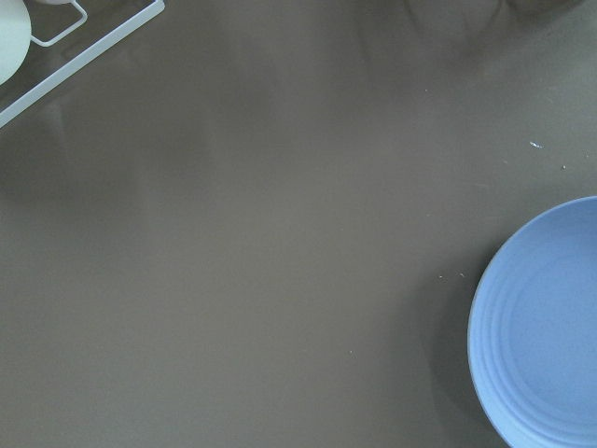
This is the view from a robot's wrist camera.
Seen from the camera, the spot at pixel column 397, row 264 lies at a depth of 0.36 metres.
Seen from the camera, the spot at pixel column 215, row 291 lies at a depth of 0.36 metres.
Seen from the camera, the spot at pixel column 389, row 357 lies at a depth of 0.36 metres.
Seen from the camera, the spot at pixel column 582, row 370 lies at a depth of 0.35 metres.
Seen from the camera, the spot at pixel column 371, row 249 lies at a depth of 0.36 metres.
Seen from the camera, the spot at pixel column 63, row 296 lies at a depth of 0.35 metres.
